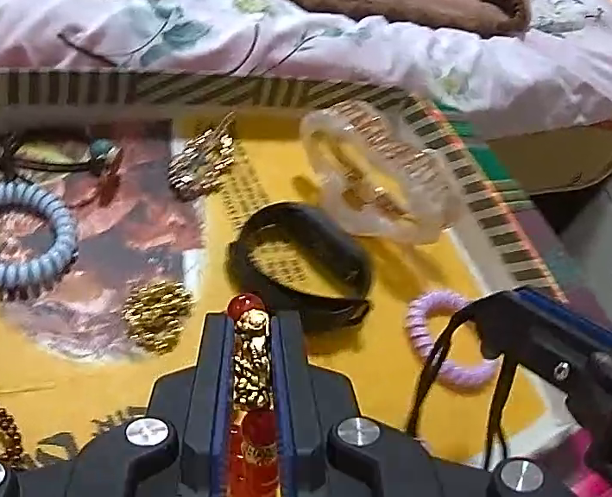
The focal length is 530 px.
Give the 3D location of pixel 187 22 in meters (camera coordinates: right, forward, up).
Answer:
(-0.108, 0.453, 0.210)

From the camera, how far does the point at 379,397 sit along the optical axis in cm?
21.9

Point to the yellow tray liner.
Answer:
(435,268)

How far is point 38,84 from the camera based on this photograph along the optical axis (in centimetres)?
22.2

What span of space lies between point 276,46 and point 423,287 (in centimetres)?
31.7

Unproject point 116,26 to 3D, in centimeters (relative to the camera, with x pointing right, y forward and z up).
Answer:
(-16.5, 41.3, 19.3)

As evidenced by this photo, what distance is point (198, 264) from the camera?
0.736 ft

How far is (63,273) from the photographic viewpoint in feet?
0.644

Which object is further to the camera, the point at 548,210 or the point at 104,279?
the point at 548,210

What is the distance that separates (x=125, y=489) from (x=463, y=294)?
0.236m

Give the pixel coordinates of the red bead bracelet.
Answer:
[252,458]

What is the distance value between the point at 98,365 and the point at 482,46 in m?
0.700

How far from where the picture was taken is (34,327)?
177 millimetres

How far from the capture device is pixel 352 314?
0.227 metres

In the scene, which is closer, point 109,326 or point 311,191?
point 109,326

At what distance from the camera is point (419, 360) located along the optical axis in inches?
9.41

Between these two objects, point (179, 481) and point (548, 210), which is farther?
point (548, 210)

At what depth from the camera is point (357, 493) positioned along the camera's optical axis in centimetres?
7.9

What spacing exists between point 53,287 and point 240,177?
11.4 cm
